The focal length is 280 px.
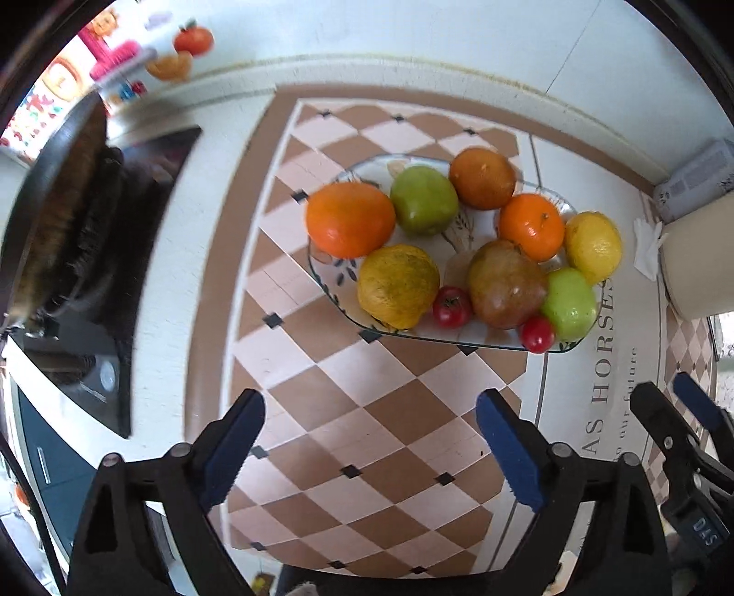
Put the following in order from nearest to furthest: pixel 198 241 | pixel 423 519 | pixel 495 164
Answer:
pixel 495 164 < pixel 423 519 < pixel 198 241

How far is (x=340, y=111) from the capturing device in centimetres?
26.2

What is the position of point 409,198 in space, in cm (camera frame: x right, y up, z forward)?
(2.9, 8.1, 18.9)

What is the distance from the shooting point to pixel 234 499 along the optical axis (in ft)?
0.675

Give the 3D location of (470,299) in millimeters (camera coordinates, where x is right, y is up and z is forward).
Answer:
(73, 9, 194)

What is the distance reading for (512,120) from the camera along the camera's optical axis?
10.29 inches

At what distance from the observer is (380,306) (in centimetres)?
17.7

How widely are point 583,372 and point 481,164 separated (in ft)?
0.727

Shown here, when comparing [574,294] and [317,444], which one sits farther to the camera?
[317,444]

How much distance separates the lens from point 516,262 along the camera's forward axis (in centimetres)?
17.1

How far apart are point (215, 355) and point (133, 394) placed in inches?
5.26

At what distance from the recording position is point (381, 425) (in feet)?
0.714

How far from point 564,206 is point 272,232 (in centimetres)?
28.6

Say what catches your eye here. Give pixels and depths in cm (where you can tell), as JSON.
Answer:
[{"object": "patterned plate", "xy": [353, 177]}, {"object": "paper roll", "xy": [697, 262]}, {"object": "brown-red apple", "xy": [505, 284], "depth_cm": 17.0}, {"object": "dark pan", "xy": [55, 216]}]

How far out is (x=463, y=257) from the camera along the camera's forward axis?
0.230 meters

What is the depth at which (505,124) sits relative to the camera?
261mm

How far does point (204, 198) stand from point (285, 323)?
17.1 cm

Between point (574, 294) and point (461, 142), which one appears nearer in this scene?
point (574, 294)
